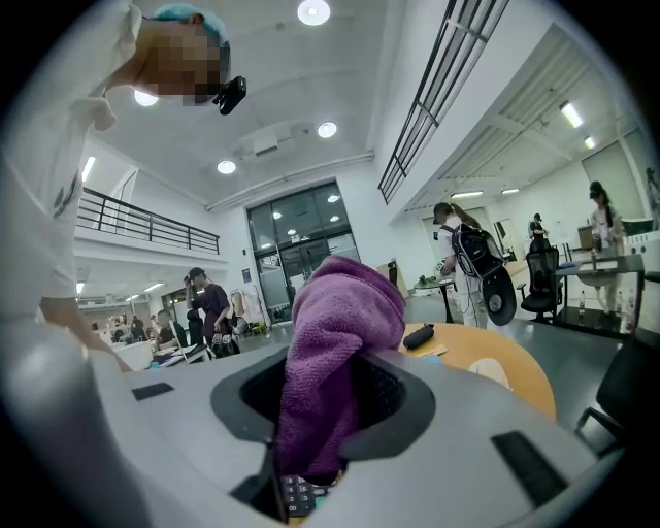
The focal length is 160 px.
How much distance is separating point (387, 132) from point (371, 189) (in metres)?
1.792

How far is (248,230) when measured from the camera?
4.903 metres

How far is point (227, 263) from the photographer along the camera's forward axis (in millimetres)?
4713

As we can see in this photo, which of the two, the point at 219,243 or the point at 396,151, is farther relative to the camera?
the point at 219,243

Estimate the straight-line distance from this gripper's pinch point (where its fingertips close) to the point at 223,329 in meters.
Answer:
2.172

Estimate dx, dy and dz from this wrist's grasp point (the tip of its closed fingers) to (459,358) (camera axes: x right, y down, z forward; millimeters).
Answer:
(456, 260, 274)

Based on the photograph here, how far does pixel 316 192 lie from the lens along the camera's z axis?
504.7cm

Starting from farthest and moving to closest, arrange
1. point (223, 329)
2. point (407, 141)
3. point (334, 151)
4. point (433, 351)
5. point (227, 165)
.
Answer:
point (334, 151) > point (227, 165) > point (407, 141) > point (223, 329) > point (433, 351)

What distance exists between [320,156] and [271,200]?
223.5 cm

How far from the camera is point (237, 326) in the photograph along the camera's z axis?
399.6cm

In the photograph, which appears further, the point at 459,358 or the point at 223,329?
the point at 223,329

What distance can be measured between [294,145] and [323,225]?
8.469 ft

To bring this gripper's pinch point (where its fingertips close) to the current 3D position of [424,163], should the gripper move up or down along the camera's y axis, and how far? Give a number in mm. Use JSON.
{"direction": "up", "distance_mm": 1888}

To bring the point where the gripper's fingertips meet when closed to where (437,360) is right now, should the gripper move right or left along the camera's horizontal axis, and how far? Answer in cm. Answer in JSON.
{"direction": "right", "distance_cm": 38.7}

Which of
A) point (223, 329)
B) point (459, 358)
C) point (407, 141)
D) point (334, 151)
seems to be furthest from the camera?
point (334, 151)

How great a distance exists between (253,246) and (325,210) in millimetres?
2715

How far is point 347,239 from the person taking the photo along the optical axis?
16.066 feet

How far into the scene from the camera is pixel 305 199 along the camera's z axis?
506.0 centimetres

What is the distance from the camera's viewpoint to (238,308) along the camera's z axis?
417.9cm

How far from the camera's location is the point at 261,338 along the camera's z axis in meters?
3.567

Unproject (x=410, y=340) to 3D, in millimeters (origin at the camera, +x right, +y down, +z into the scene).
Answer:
(347, 308, 554)

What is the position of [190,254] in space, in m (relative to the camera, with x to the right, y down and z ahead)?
(-3.539, -0.299, 3.281)

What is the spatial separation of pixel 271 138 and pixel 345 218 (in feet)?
10.439

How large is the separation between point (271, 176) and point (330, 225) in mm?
2590

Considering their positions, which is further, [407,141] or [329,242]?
[329,242]

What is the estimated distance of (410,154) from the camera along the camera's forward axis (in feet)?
8.601

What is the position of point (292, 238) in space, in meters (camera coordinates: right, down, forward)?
(-1.114, -0.886, 4.998)
